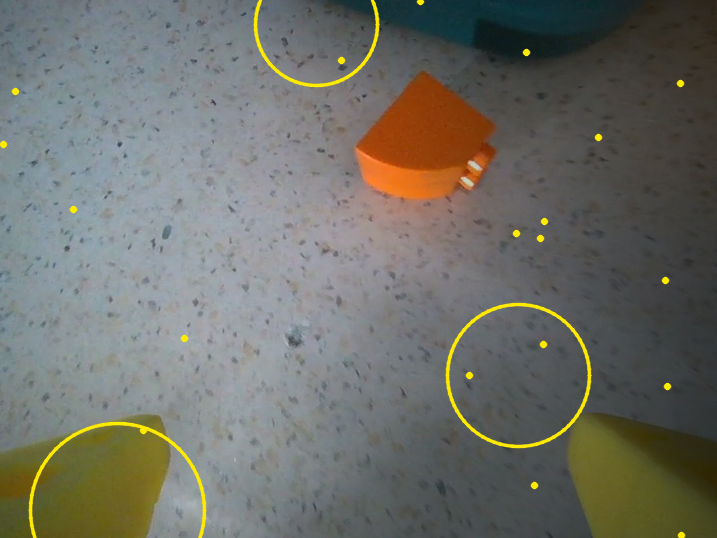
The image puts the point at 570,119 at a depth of 16 centimeters.
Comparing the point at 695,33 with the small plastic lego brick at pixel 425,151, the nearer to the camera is the small plastic lego brick at pixel 425,151.
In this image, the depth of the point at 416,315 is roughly 16 centimeters.
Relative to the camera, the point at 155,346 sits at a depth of 16 centimeters.
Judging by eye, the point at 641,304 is 15 centimeters from the camera.
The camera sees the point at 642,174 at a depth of 15 centimeters.
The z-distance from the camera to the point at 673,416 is 14 centimeters.
